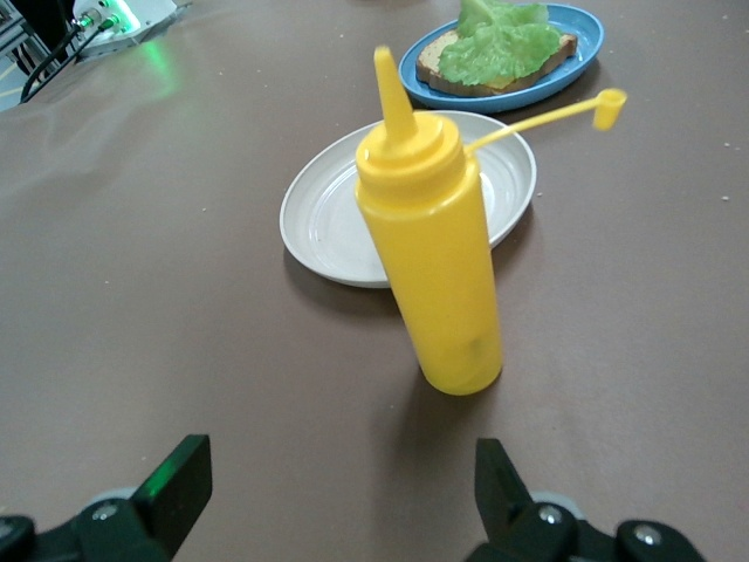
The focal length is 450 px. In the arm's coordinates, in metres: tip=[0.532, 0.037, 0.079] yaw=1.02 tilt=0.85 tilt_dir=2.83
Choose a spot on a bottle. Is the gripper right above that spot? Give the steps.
Bottle: at (419, 199)
Going straight down, the gripper lands at: (400, 506)
Offset right in the picture ≈ 0.043 m
Offset up in the picture ≈ 0.060 m
Picture right, in the arm's axes = (cos(yaw), sin(yaw)) = (cos(1.02), sin(1.02)) = (0.523, 0.852)
Picture up, in the arm's axes = (-sin(yaw), cos(yaw)) = (-0.852, 0.523)
Move = offset right · picture right + offset up · picture up = 0.043 · (0.523, 0.852) + 0.060 · (-0.852, 0.523) = (-0.029, 0.068) m
Goal = tip + move = (0.532, 0.037) + (-0.029, 0.068) = (0.503, 0.105) m
Distance to move = √((-0.029)² + 0.068²) = 0.074 m
Lined up (within 0.02 m)? 0.074 ≥ 0.02, so no
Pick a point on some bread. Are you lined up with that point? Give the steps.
Bread: at (427, 63)
Going straight down, the gripper lands at: (400, 506)
Offset right in the picture ≈ 0.056 m
Offset up in the picture ≈ 0.421 m
Picture right, in the arm's axes = (cos(yaw), sin(yaw)) = (cos(1.02), sin(1.02)) = (0.523, 0.852)
Picture up, in the arm's axes = (-sin(yaw), cos(yaw)) = (-0.852, 0.523)
Move = offset right · picture right + offset up · picture up = 0.056 · (0.523, 0.852) + 0.421 · (-0.852, 0.523) = (-0.329, 0.268) m
Goal = tip + move = (0.532, 0.037) + (-0.329, 0.268) = (0.203, 0.305) m
Distance to move = √((-0.329)² + 0.268²) = 0.424 m
Lined up (within 0.02 m)? 0.424 ≥ 0.02, so no
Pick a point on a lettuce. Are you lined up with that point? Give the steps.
Lettuce: at (508, 40)
Going straight down, the gripper lands at: (400, 506)
Offset right in the picture ≈ 0.133 m
Offset up in the picture ≈ 0.385 m
Picture right, in the arm's axes = (cos(yaw), sin(yaw)) = (cos(1.02), sin(1.02)) = (0.523, 0.852)
Picture up, in the arm's axes = (-sin(yaw), cos(yaw)) = (-0.852, 0.523)
Move = offset right · picture right + offset up · picture up = 0.133 · (0.523, 0.852) + 0.385 · (-0.852, 0.523) = (-0.258, 0.315) m
Goal = tip + move = (0.532, 0.037) + (-0.258, 0.315) = (0.274, 0.352) m
Distance to move = √((-0.258)² + 0.315²) = 0.407 m
Lined up (within 0.02 m)? 0.407 ≥ 0.02, so no
